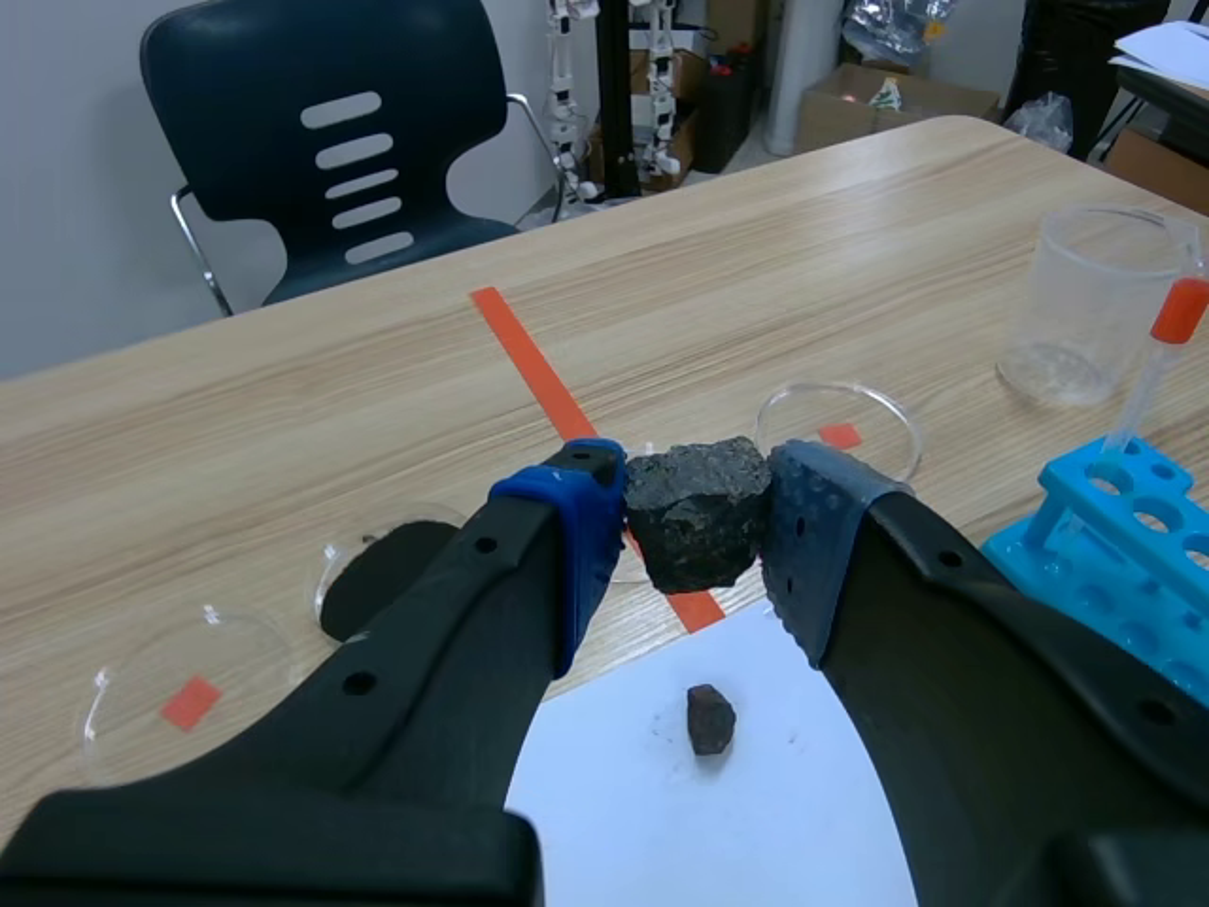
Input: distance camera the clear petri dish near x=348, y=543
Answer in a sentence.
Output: The distance from the camera to the clear petri dish near x=348, y=543 comes out to 39.2 cm.
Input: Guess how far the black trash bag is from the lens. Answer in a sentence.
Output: The camera is separated from the black trash bag by 195.4 cm.
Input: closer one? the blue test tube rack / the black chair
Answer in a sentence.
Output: Of the blue test tube rack and the black chair, the shallower in depth is the blue test tube rack.
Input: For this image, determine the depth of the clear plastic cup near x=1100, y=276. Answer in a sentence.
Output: The estimated depth of the clear plastic cup near x=1100, y=276 from the camera is 37.9 cm.
